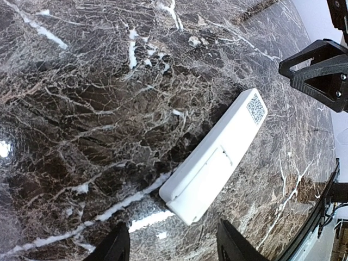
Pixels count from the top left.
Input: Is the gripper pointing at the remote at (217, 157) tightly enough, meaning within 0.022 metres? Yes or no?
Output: no
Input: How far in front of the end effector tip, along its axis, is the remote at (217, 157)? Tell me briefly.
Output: 0.061 metres forward.
